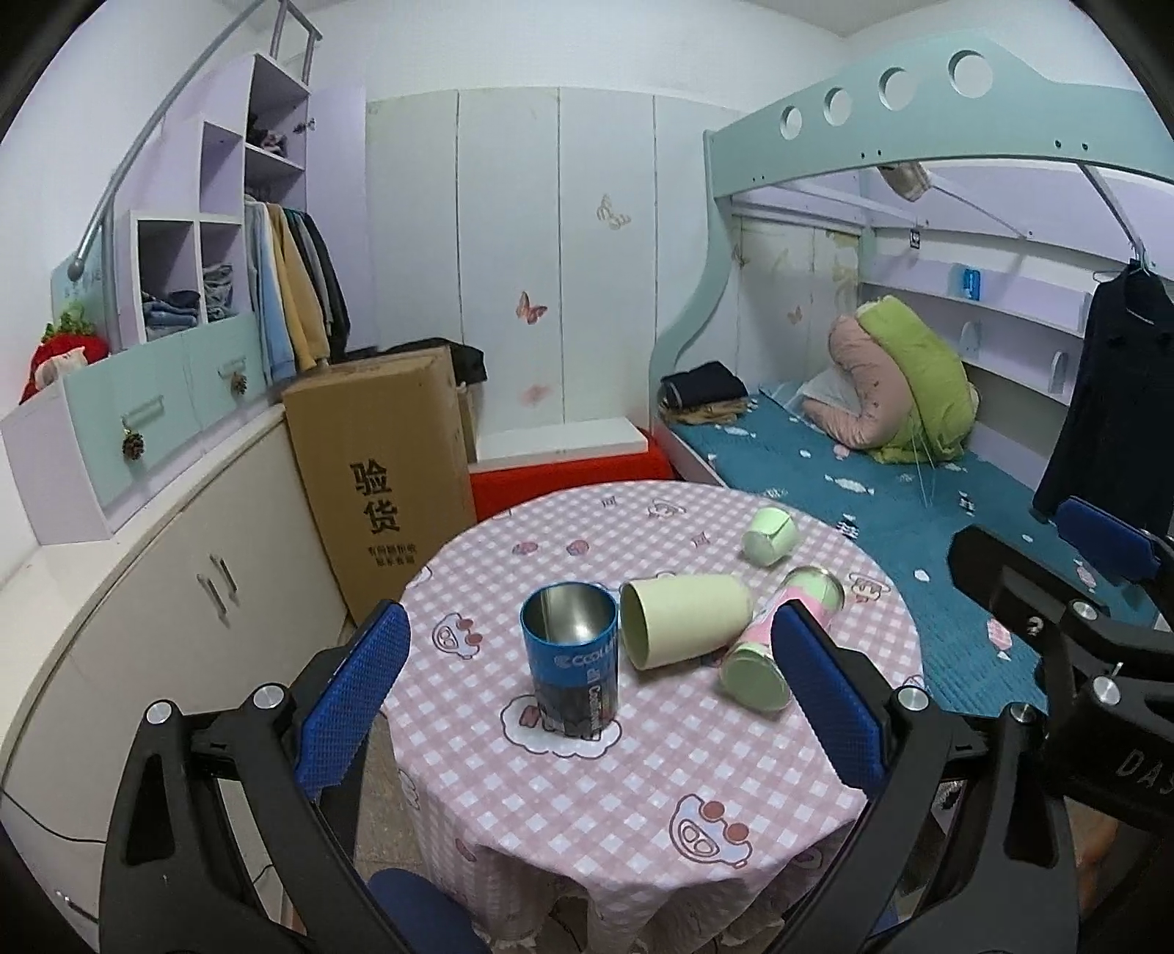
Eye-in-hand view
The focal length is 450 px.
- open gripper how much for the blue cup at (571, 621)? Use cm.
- 6.2cm
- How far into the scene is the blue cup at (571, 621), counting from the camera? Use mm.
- 316mm
